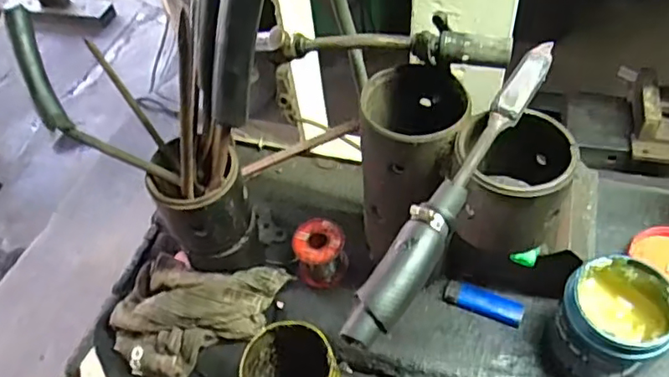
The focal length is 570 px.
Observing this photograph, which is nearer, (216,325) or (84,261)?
(216,325)

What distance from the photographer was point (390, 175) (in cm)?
47.4

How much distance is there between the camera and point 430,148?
44.1cm

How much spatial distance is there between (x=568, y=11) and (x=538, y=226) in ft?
8.123

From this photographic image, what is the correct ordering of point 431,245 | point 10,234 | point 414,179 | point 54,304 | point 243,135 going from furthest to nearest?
1. point 10,234
2. point 54,304
3. point 243,135
4. point 414,179
5. point 431,245

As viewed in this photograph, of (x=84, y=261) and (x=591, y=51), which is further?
(x=591, y=51)

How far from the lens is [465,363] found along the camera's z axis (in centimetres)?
55.6

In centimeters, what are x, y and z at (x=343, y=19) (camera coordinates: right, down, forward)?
(1.0, -17.2, 58.6)

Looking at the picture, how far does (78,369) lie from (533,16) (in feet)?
8.380

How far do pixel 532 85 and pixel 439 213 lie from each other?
0.443 ft

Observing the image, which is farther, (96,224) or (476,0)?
(96,224)

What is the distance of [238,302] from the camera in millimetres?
579

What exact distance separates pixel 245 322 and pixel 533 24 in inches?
97.11

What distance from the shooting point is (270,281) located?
0.594 metres

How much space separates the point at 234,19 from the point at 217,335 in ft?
1.056

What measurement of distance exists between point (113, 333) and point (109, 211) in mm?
1353

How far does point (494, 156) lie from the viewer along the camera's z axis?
1.607 feet

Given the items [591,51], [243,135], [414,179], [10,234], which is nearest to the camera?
[414,179]

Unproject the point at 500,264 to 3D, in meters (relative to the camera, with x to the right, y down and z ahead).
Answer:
(0.176, 0.080, 0.603)

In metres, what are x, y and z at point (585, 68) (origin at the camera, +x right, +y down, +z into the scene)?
(1.168, -0.558, 2.635)

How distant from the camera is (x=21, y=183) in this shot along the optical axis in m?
2.415

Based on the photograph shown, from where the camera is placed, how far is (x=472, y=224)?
17.23 inches

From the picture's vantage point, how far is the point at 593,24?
2527 millimetres
